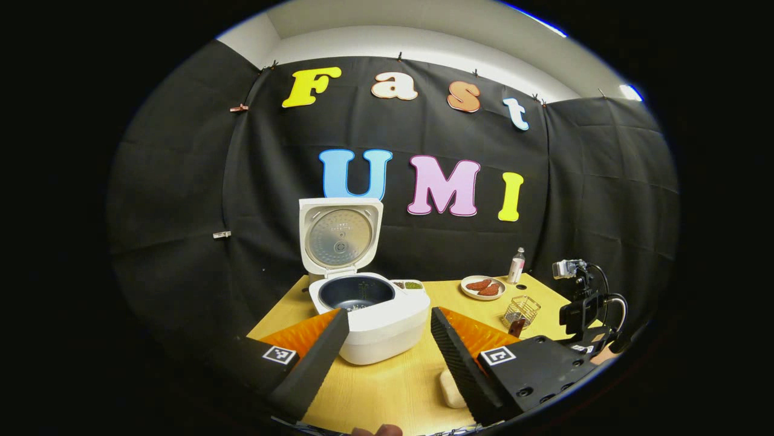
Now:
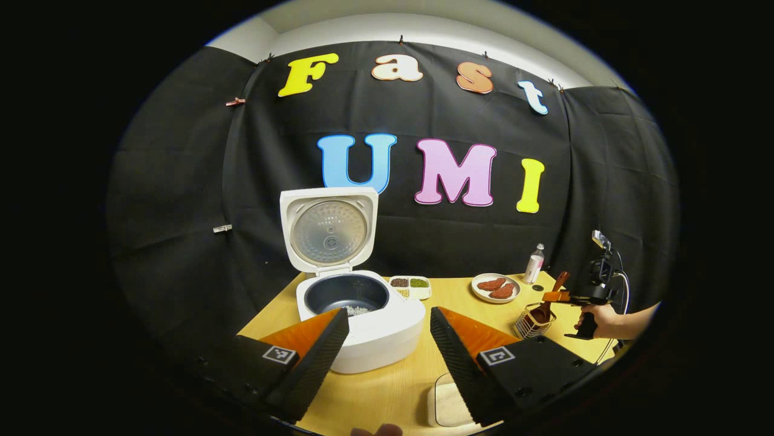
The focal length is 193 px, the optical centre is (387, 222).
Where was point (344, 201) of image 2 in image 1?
[355, 210]
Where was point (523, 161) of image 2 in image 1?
[504, 174]
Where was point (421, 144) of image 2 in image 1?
[413, 160]
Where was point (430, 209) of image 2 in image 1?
[420, 219]
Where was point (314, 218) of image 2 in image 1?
[328, 224]
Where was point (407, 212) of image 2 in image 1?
[400, 222]
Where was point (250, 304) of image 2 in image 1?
[247, 310]
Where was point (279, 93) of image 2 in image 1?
[283, 104]
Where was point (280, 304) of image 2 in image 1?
[285, 308]
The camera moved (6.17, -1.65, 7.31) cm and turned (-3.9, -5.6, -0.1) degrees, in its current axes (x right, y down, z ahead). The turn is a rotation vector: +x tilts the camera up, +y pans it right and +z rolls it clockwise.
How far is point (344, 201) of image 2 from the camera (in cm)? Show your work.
Match in image 1: (355, 210)
Lens distortion: small
With the camera's turn undone = (355, 210) rotated by (3.9, 5.6, 0.1) degrees = (374, 197)
Disparity in x = 374 - 344 = 30 px
Pixels from centre = 374 - 387 = -13 px
Depth = (focal length · move right - pixels from centre · move ahead) / disparity = (193 · 6.17 - (-13) · 7.31) / 30 = (1190.81 - (-95.03)) / 30 = 1285.84 / 30 = 42.9 cm
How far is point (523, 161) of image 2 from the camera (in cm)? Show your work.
Match in image 1: (504, 174)
Lens distortion: too large to triangulate
Depth by eye ≈ 68.1 cm
